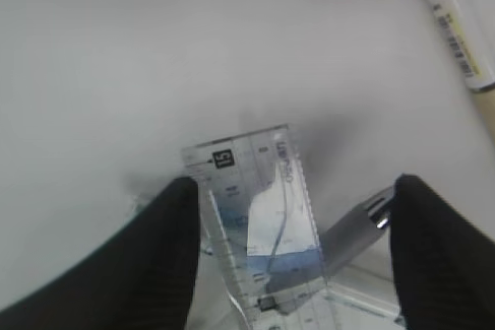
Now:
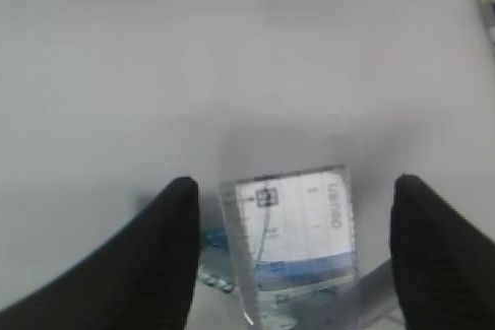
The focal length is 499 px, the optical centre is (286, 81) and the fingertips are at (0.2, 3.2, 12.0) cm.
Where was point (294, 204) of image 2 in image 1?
[249, 163]
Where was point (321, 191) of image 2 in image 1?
[271, 149]
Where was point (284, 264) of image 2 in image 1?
[246, 219]
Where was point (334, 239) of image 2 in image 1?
[288, 191]
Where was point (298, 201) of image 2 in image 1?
[251, 160]
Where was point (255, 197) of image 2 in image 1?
[213, 159]
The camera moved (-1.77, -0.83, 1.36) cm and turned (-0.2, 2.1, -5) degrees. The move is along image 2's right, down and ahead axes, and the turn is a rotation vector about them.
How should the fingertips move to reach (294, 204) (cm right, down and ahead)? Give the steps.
Match in image 1: (249, 163)
Lens distortion: small
With the camera's turn undone = (249, 163) rotated by (0.2, -2.1, 5) degrees = (224, 157)
Disparity in x = 224 - 294 = -70 px
Pixels from centre = 224 - 286 = -62 px
Depth = (focal length · move right - pixels from centre · move ahead) / disparity = (499 · (-1.77) - (-62) · 1.36) / (-70) = (-883.23 - (-84.32)) / (-70) = -798.91 / (-70) = 11.4 cm
Right of the camera = (x - centre x) · depth / focal length = (294 - 286) · 11.4 / 499 = 0.2 cm
Down from the camera = (y - centre y) · depth / focal length = (204 - 81) · 11.4 / 499 = 2.8 cm
Offset = (right, down, depth) - fingertips = (0.2, 2.8, 11.4) - (0.2, 3.2, 12.0) = (0.0, -0.4, -0.6) cm
Between the fingers? yes
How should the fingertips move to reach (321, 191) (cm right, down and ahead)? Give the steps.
Match in image 1: (271, 149)
Lens distortion: small
With the camera's turn undone = (271, 149) rotated by (0.2, -2.1, 5) degrees = (247, 145)
Disparity in x = 247 - 321 = -74 px
Pixels from centre = 247 - 286 = -39 px
Depth = (focal length · move right - pixels from centre · move ahead) / disparity = (499 · (-1.77) - (-39) · 1.36) / (-74) = (-883.23 - (-53.04)) / (-74) = -830.19 / (-74) = 11.2 cm
Right of the camera = (x - centre x) · depth / focal length = (321 - 286) · 11.2 / 499 = 0.8 cm
Down from the camera = (y - centre y) · depth / focal length = (191 - 81) · 11.2 / 499 = 2.5 cm
Offset = (right, down, depth) - fingertips = (0.8, 2.5, 11.2) - (0.2, 3.2, 12.0) = (0.6, -0.7, -0.8) cm
Between the fingers? yes
